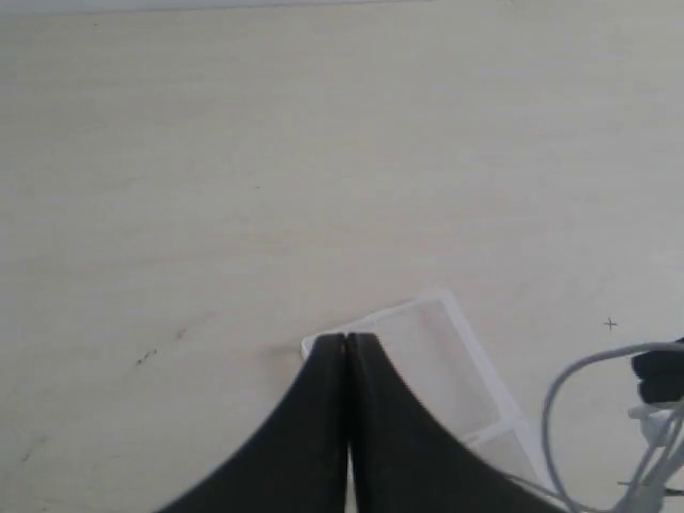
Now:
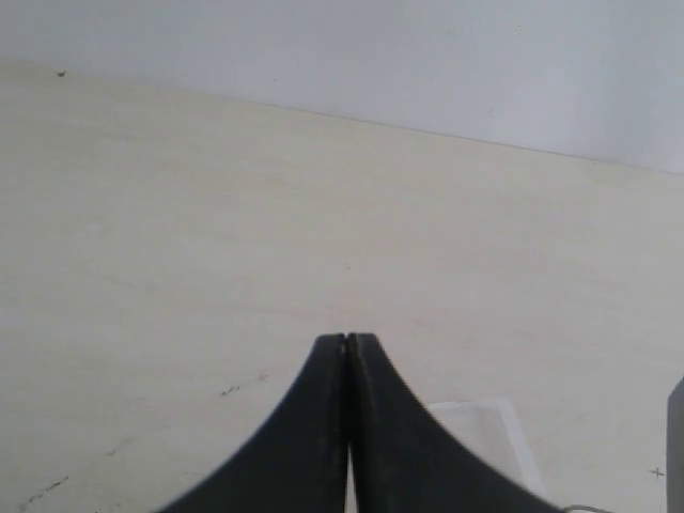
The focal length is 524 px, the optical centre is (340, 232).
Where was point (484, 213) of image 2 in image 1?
[399, 87]
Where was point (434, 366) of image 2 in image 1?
[366, 272]
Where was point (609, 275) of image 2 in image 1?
[540, 125]
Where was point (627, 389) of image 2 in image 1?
[570, 244]
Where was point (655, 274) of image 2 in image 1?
[588, 112]
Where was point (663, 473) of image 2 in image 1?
[615, 323]
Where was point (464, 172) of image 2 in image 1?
[370, 44]
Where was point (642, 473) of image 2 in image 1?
[594, 328]
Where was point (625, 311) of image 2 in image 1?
[560, 161]
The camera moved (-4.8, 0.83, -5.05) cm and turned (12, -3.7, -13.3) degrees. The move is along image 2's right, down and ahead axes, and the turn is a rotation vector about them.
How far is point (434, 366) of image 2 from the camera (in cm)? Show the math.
Match in image 1: (366, 272)
Lens distortion: small
With the camera's turn undone = (366, 272) rotated by (-12, 3.7, 13.3) degrees = (378, 395)
Parallax in x = 378 - 434 = -56 px
Pixels from centre = 378 - 340 = 38 px
Depth = (focal length * move right - pixels from centre * move ahead) / parallax = (524 * (-4.8) - 38 * (-5.05)) / (-56) = (-2515.2 - (-191.9)) / (-56) = -2323.3 / (-56) = 41.5 cm
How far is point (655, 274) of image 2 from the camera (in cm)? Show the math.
Match in image 1: (588, 112)
Lens distortion: small
With the camera's turn undone = (588, 112) rotated by (-12, 3.7, 13.3) degrees = (636, 286)
Parallax in x = 636 - 655 = -19 px
Pixels from centre = 636 - 340 = 296 px
Depth = (focal length * move right - pixels from centre * move ahead) / parallax = (524 * (-4.8) - 296 * (-5.05)) / (-19) = (-2515.2 - (-1494.8)) / (-19) = -1020.4 / (-19) = 53.7 cm
